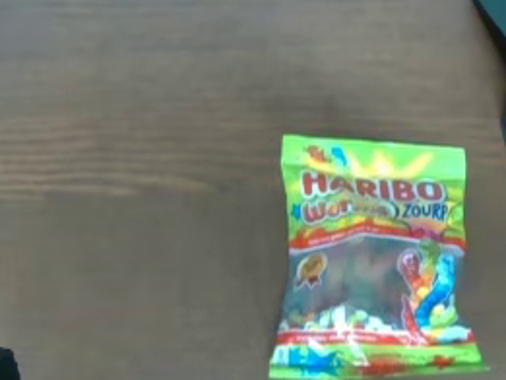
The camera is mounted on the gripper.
<question>Is the left half of the image free of the Haribo bag at pixel <371, 324>?</question>
<answer>Yes.</answer>
<question>Going by the picture, should the Haribo bag at pixel <371, 324> be shifted right or left to make it more off-centre?</question>
<answer>Right.</answer>
